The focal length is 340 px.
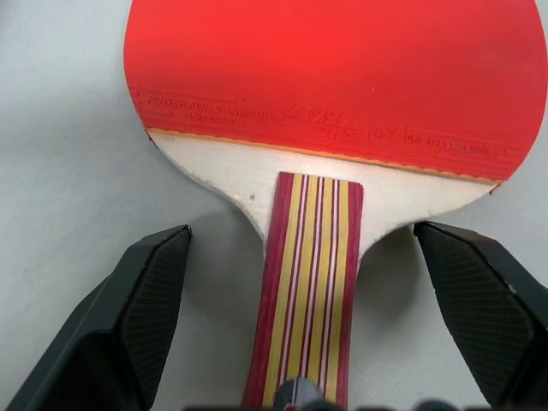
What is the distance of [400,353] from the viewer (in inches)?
3.80

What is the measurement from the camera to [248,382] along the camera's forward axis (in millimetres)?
76

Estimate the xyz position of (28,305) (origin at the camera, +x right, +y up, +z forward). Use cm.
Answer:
(-6.9, -2.9, 9.6)

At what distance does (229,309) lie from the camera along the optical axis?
100mm

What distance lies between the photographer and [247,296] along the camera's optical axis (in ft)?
0.338

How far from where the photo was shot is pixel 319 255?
86mm

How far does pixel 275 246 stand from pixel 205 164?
3.2cm

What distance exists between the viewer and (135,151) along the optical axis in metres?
0.115

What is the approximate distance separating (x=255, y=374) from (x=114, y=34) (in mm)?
127

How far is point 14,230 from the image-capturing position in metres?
0.102

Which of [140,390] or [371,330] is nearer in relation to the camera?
[140,390]

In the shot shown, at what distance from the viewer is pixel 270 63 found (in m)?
0.107

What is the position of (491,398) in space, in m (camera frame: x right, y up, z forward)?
(0.046, -0.040, 0.070)

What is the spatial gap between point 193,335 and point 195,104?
0.068m

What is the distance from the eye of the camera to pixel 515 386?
0.064m

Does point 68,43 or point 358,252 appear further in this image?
point 68,43

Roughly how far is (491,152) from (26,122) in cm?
15.2

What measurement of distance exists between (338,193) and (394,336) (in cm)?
4.6

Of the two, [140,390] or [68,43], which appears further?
[68,43]

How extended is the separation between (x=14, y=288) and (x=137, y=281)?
5.7 cm

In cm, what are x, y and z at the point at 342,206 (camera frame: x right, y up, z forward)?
(2.0, 0.0, 9.2)
